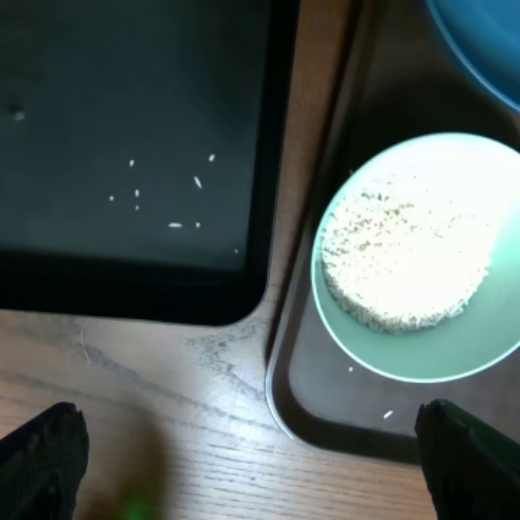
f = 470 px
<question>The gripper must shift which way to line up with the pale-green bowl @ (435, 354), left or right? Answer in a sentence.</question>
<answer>I'm going with right.</answer>
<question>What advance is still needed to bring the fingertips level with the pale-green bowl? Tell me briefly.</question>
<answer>13.0 cm more.</answer>
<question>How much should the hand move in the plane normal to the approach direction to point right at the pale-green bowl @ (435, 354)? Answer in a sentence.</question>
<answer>It's 10.0 cm to the right and 8.1 cm down in the gripper's frame.</answer>
